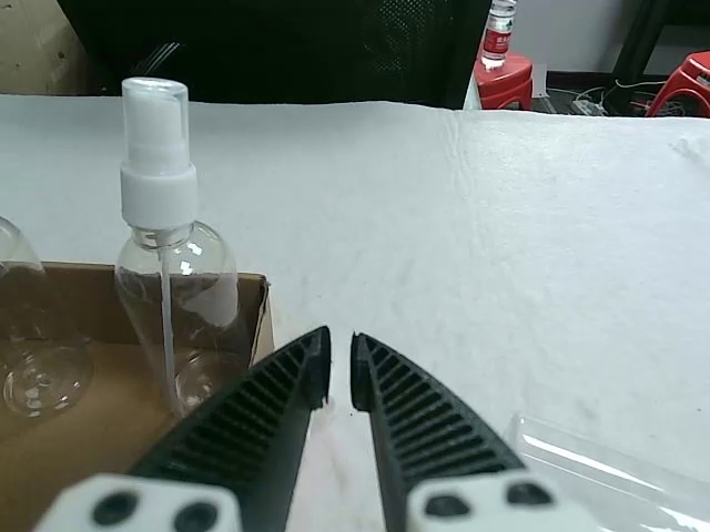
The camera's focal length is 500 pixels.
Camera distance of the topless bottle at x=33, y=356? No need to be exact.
225 mm.

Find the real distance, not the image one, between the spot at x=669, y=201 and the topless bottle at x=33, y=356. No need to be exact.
411 mm.

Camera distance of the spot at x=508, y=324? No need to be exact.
278 mm.

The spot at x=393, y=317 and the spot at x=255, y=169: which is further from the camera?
The spot at x=255, y=169.

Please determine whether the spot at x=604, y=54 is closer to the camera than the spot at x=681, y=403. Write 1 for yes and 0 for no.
0

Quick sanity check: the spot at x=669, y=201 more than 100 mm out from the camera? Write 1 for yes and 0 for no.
1

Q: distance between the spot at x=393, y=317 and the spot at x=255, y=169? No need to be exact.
170 mm.

